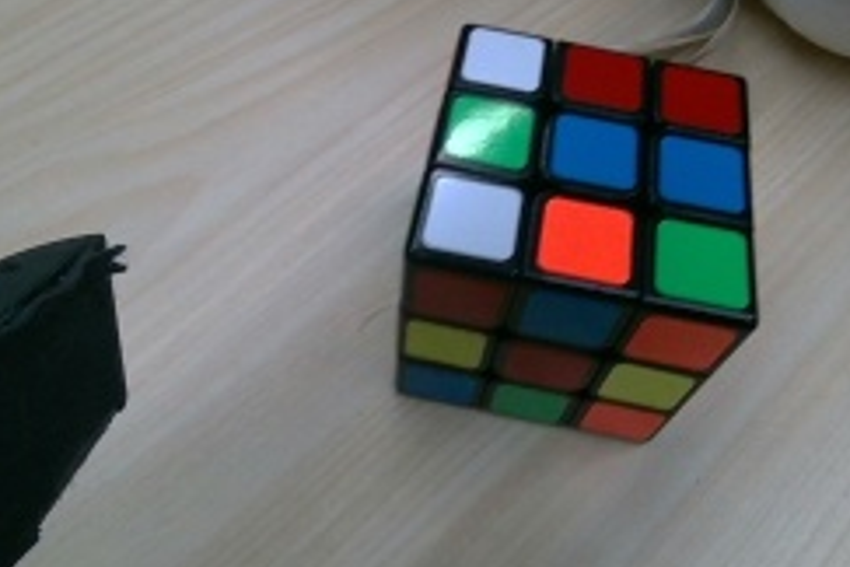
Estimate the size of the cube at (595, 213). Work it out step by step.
Actual size ≈ 7.6 cm
Endpoints: (551, 425), (628, 55)
Size in the image = √((628 - 551)² + (425 - 55)²) = 378 px
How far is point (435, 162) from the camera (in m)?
0.130
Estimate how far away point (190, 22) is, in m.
0.228
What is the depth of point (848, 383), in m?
0.174
